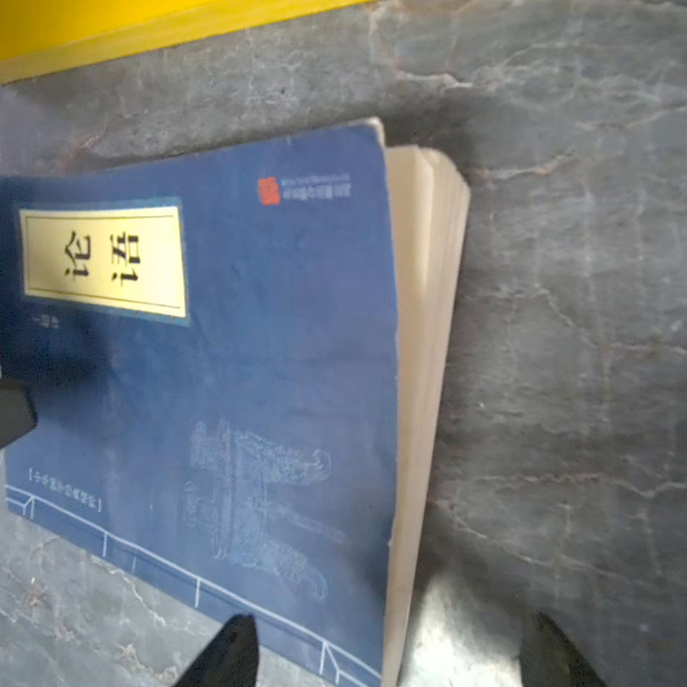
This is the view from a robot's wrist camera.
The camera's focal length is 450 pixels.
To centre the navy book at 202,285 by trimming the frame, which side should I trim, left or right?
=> Right.
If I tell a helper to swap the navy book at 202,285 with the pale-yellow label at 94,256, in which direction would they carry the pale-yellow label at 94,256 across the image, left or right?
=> Right.
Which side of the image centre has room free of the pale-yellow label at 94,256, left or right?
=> Right.
